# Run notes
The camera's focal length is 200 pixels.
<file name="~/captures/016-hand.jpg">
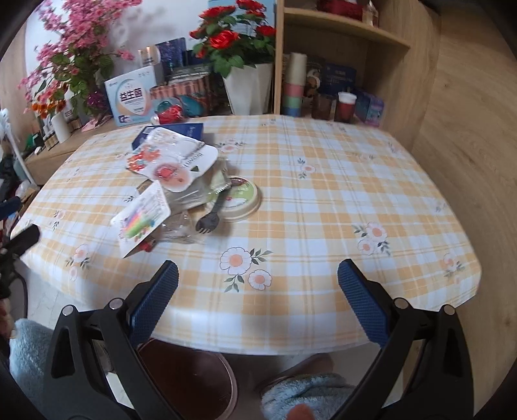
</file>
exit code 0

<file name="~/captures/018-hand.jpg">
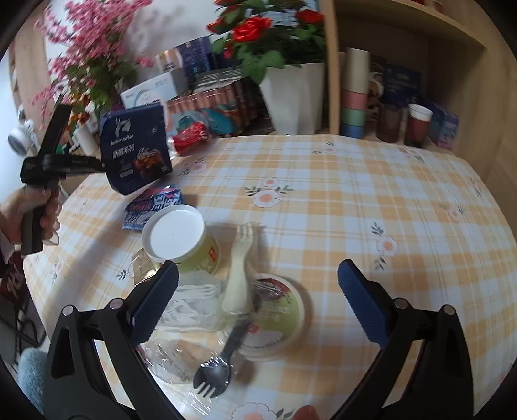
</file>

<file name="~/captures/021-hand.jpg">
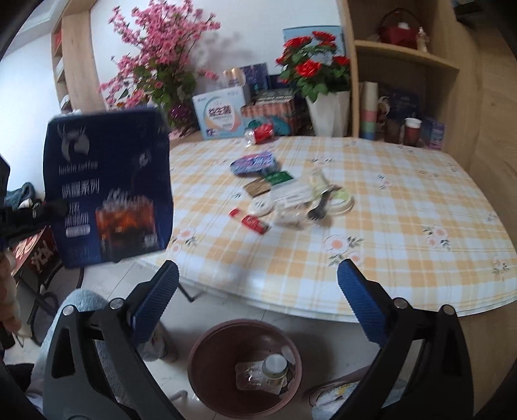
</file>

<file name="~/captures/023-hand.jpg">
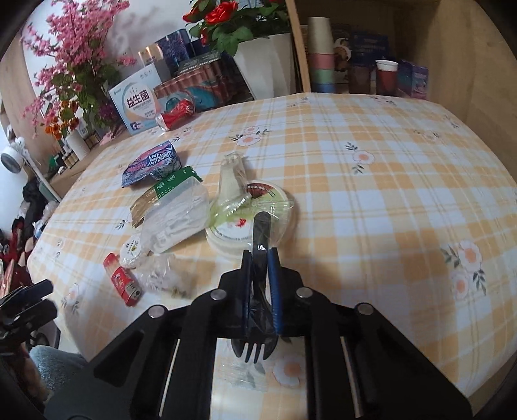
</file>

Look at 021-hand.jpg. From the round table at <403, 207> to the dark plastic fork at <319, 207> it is 18.5 cm.
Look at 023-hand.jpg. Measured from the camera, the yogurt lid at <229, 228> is 16.9 cm away.
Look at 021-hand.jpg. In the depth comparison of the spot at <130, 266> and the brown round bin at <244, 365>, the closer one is the brown round bin at <244, 365>.
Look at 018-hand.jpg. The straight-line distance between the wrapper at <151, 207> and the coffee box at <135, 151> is 10.3 cm.
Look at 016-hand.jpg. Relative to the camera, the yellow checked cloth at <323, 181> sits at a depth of 34.7 cm.
